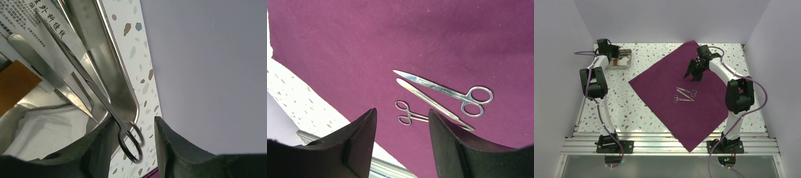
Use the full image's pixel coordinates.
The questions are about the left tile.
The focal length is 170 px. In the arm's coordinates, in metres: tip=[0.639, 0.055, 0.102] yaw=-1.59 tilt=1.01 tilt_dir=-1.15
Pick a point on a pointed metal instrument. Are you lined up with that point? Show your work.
Pointed metal instrument: at (58, 76)
Going straight down, the gripper lands at: (77, 94)
Error right in the image ≈ -0.018 m
Error up in the image ≈ 0.028 m
Image right, in the arm's axes = (cos(yaw), sin(yaw)) = (cos(-1.59), sin(-1.59)) = (-0.019, -1.000)
Image up, in the arm's axes = (-sin(yaw), cos(yaw)) = (1.000, -0.019)
Move = error right * image right + error up * image up = -0.018 * (-0.019, -1.000) + 0.028 * (1.000, -0.019) = (0.028, 0.017) m
Goal = tip + move = (0.639, 0.055) + (0.028, 0.017) = (0.667, 0.072) m
Length of the move = sqrt(0.028^2 + 0.017^2) = 0.033 m
Lined up (within 0.02 m)? 0.033 >= 0.02, so no
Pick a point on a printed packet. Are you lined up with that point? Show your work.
Printed packet: at (39, 5)
Going straight down, the gripper lands at: (77, 94)
Error right in the image ≈ -0.021 m
Error up in the image ≈ 0.088 m
Image right, in the arm's axes = (cos(yaw), sin(yaw)) = (cos(-1.59), sin(-1.59)) = (-0.019, -1.000)
Image up, in the arm's axes = (-sin(yaw), cos(yaw)) = (1.000, -0.019)
Move = error right * image right + error up * image up = -0.021 * (-0.019, -1.000) + 0.088 * (1.000, -0.019) = (0.088, 0.019) m
Goal = tip + move = (0.639, 0.055) + (0.088, 0.019) = (0.727, 0.074) m
Length of the move = sqrt(0.088^2 + 0.019^2) = 0.090 m
Lined up (within 0.02 m)? 0.090 >= 0.02, so no
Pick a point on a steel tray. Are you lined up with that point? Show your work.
Steel tray: at (110, 58)
Going straight down, the gripper lands at: (77, 94)
Error right in the image ≈ 0.026 m
Error up in the image ≈ 0.039 m
Image right, in the arm's axes = (cos(yaw), sin(yaw)) = (cos(-1.59), sin(-1.59)) = (-0.019, -1.000)
Image up, in the arm's axes = (-sin(yaw), cos(yaw)) = (1.000, -0.019)
Move = error right * image right + error up * image up = 0.026 * (-0.019, -1.000) + 0.039 * (1.000, -0.019) = (0.039, -0.027) m
Goal = tip + move = (0.639, 0.055) + (0.039, -0.027) = (0.678, 0.028) m
Length of the move = sqrt(0.039^2 + (-0.027)^2) = 0.047 m
Lined up (within 0.02 m)? 0.047 >= 0.02, so no
